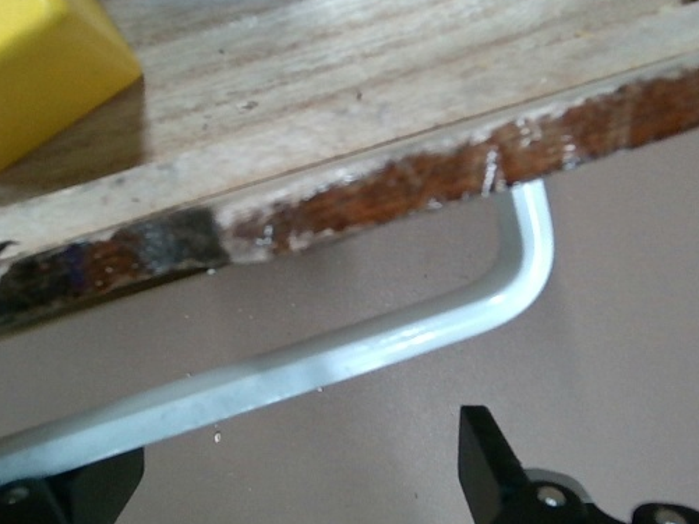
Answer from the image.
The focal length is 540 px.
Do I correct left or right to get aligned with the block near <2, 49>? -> left
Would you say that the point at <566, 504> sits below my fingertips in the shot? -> yes
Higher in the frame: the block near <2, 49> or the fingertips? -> the block near <2, 49>
